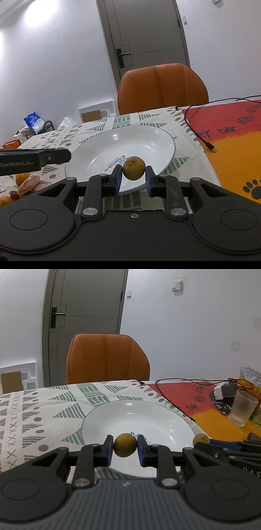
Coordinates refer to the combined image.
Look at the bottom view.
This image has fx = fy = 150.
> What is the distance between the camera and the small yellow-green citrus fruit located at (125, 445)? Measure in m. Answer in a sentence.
The camera is separated from the small yellow-green citrus fruit located at (125, 445) by 0.132 meters.
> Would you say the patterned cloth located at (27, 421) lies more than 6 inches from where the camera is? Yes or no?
yes
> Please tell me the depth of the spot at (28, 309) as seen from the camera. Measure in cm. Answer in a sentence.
Measured from the camera, the spot at (28, 309) is 102.4 centimeters away.
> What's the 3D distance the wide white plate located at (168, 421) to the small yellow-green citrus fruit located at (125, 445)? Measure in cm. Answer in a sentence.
Going straight from the wide white plate located at (168, 421) to the small yellow-green citrus fruit located at (125, 445) covers 20.2 centimeters.
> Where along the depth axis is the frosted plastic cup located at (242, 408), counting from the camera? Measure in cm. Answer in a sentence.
From the lens, the frosted plastic cup located at (242, 408) is about 37.0 centimeters away.
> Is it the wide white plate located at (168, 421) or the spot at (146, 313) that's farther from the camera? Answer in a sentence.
Of the wide white plate located at (168, 421) and the spot at (146, 313), the one sitting further away is the spot at (146, 313).
